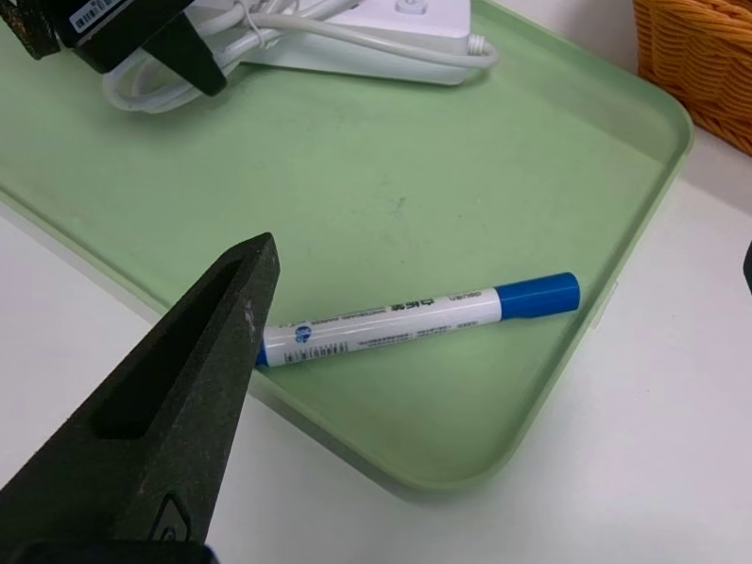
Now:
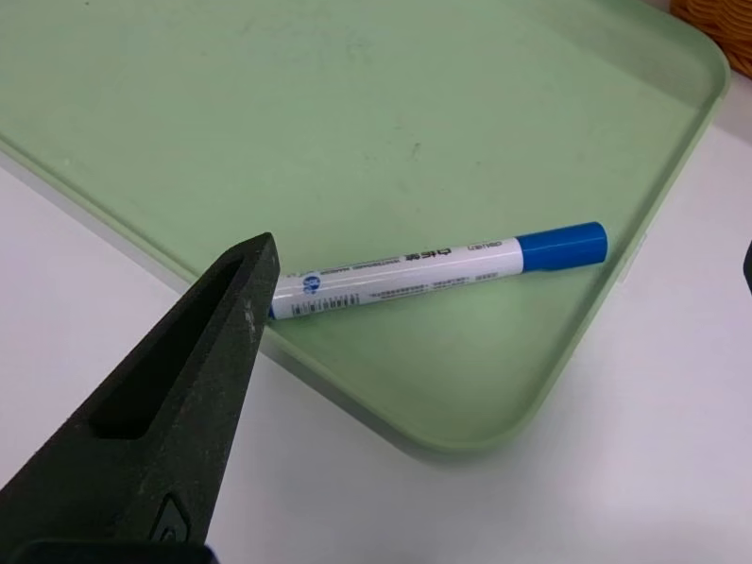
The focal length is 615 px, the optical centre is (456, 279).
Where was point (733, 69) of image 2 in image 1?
[697, 126]
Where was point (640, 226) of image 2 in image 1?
[612, 275]
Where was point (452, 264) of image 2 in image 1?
[434, 314]
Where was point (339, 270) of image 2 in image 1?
[329, 320]
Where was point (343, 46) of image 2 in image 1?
[333, 108]
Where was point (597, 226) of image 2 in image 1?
[570, 276]
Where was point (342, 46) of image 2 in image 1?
[333, 108]
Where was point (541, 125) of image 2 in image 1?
[519, 180]
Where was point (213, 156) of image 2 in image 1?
[211, 212]
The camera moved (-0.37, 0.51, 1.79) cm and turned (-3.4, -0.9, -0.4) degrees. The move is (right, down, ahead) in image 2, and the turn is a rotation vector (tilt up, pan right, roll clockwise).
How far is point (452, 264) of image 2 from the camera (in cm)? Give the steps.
In image 1: (434, 314)
Lens distortion: small
With the camera's turn undone = (434, 314) rotated by (3.4, 0.9, 0.4) degrees = (444, 277)
Parallax in y = 277 - 264 = 13 px
Pixels from centre = 277 - 279 = -2 px
Depth = (focal length × move down - pixels from centre × move ahead) / parallax = (615 × 0.51 - (-2) × 1.79) / 13 = (313.65 - (-3.58)) / 13 = 317.23 / 13 = 24.4 cm
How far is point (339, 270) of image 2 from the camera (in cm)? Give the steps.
In image 1: (329, 320)
Lens distortion: small
With the camera's turn undone = (329, 320) rotated by (3.4, 0.9, 0.4) degrees = (339, 283)
Parallax in y = 283 - 270 = 13 px
Pixels from centre = 283 - 279 = 4 px
Depth = (focal length × move down - pixels from centre × move ahead) / parallax = (615 × 0.51 - 4 × 1.79) / 13 = (313.65 - 7.16) / 13 = 306.49 / 13 = 23.6 cm
